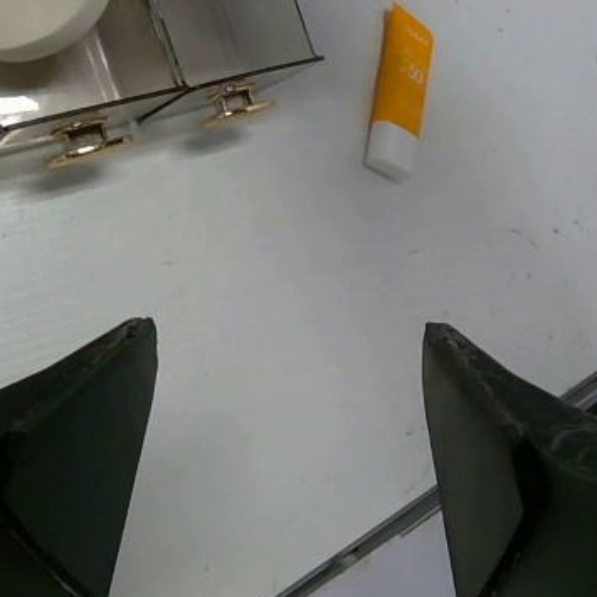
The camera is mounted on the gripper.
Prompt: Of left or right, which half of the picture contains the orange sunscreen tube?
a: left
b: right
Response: b

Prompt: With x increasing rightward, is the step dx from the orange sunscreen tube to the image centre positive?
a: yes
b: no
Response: b

